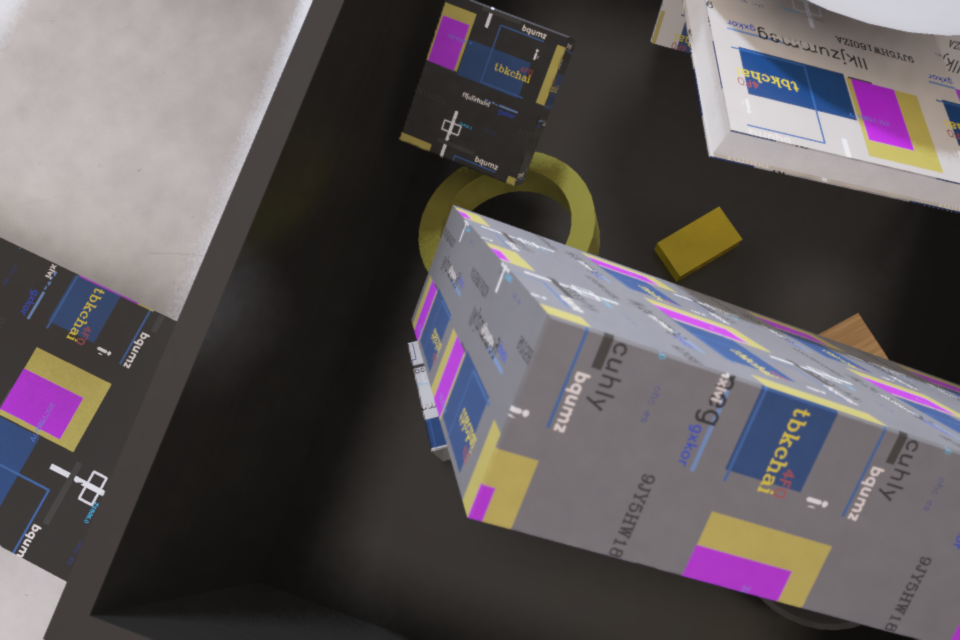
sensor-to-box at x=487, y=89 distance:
480 mm
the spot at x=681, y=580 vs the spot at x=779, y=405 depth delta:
303 mm
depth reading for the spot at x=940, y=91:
414 mm
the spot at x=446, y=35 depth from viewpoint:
480 mm
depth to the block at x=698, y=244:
563 mm
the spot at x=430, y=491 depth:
548 mm
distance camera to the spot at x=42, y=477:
534 mm
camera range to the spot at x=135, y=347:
550 mm
